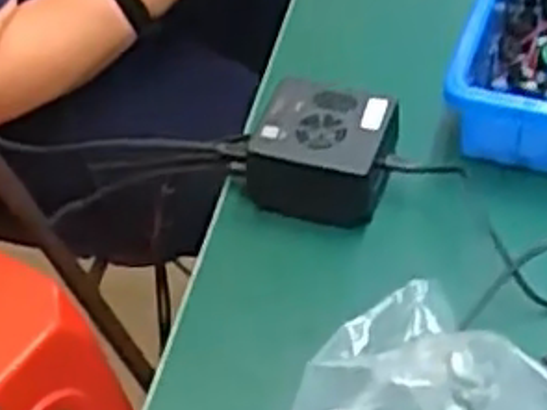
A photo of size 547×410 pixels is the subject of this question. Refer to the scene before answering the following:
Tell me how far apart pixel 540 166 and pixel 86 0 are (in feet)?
1.488

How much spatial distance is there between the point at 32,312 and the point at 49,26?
253 millimetres

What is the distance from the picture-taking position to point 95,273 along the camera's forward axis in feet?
3.926

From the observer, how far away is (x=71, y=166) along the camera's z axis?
102.8cm

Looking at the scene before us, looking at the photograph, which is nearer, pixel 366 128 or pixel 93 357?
pixel 366 128

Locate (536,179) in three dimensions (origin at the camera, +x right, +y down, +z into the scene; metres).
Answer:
(0.167, -0.016, 0.705)

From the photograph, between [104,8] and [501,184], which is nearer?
[501,184]

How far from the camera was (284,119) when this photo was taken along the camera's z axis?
679 mm

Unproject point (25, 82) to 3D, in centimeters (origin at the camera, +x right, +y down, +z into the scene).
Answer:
(-21.8, -10.7, 98.0)

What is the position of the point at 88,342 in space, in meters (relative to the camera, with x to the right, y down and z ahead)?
(-0.168, 0.125, 0.999)

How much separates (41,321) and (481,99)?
49.5cm

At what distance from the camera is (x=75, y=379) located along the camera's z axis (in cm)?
101.4

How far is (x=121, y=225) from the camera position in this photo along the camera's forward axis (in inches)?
43.71

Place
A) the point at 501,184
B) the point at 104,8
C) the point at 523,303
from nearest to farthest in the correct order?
the point at 523,303, the point at 501,184, the point at 104,8

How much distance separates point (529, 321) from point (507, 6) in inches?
9.39

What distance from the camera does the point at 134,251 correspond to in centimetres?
113.7

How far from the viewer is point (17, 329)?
98.5 cm

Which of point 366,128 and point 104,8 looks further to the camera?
point 104,8

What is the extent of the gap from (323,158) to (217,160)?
9.0 cm

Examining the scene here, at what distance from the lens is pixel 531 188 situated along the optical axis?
69.9cm

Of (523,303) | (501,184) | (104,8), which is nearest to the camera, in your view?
(523,303)

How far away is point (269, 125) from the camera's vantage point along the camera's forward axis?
0.673 m

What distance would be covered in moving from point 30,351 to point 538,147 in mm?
507
